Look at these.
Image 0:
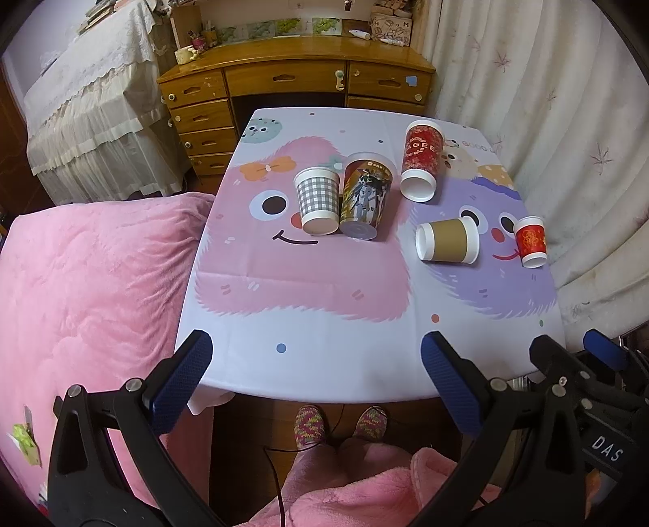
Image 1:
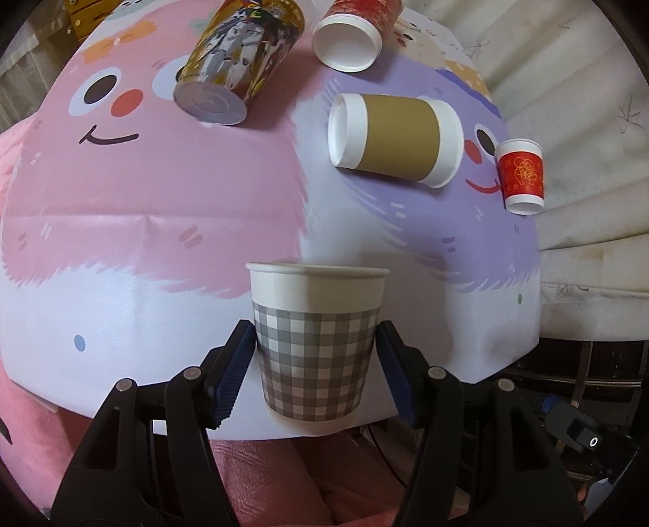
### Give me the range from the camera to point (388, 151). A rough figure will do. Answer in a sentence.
The depth is 0.15 metres.

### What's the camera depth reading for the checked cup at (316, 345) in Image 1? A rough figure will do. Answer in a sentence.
I'd estimate 0.09 metres.

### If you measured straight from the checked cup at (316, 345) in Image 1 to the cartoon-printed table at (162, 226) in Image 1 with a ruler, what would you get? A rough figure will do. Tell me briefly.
0.13 metres or so.

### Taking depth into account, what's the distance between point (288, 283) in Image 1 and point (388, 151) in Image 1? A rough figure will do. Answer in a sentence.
It's about 0.11 metres.

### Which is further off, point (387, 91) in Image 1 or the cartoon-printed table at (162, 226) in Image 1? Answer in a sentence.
Point (387, 91) in Image 1 is more distant.

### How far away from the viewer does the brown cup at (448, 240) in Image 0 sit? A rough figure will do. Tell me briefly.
Close to 0.32 metres.

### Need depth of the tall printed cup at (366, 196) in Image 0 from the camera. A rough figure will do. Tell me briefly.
0.34 metres or so.

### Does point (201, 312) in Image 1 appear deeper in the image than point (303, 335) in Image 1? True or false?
True

